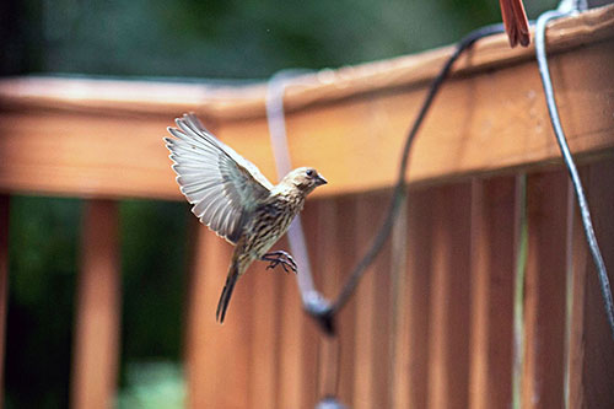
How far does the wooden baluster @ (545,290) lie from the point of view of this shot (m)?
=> 1.047 meters.
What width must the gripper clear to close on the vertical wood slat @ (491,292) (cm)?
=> 4.0 centimeters.
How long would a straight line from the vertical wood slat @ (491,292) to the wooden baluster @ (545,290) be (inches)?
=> 4.9 inches.
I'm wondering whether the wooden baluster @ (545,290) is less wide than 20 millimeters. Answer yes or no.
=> No.
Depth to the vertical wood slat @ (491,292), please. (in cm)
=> 116.8 centimeters.
